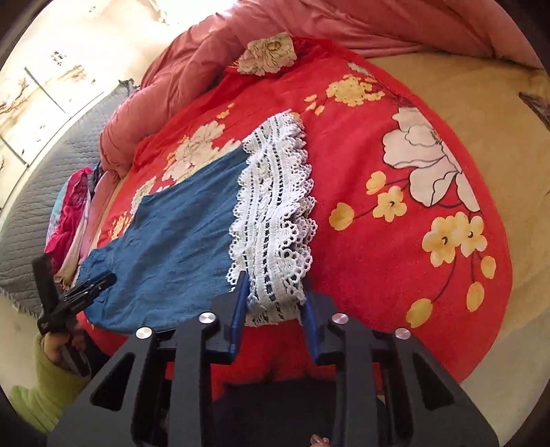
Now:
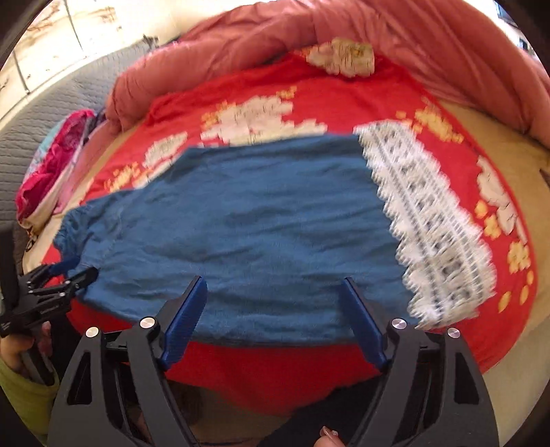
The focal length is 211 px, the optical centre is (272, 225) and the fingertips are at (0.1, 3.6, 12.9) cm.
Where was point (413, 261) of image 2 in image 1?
[237, 256]
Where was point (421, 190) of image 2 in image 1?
[267, 181]
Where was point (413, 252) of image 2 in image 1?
[238, 248]
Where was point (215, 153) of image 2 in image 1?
[160, 196]
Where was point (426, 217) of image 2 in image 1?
[259, 209]
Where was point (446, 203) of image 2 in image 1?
[283, 187]
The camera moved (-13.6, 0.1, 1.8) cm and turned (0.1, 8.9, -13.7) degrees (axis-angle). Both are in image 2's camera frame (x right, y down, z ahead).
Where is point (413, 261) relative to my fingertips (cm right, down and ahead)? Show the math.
In image 1: (237, 256)
Lens distortion: too large to triangulate
Estimated depth ~ 11.1 cm
Right of the camera ~ 9.0 cm
Down from the camera ~ 2.3 cm
From the fingertips = (right, down, depth) - fingertips = (9.0, 2.3, 11.1) - (0.1, 3.6, 12.9) = (8.9, -1.3, -1.8) cm
Between the fingers? no
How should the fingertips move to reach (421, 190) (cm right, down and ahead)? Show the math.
In image 1: (267, 181)
Lens distortion: too large to triangulate
Estimated depth ~ 13.7 cm
Right of the camera ~ 11.9 cm
Down from the camera ~ -2.8 cm
From the fingertips = (right, down, depth) - fingertips = (11.9, -2.8, 13.7) - (0.1, 3.6, 12.9) = (11.8, -6.4, 0.8) cm
Between the fingers? no
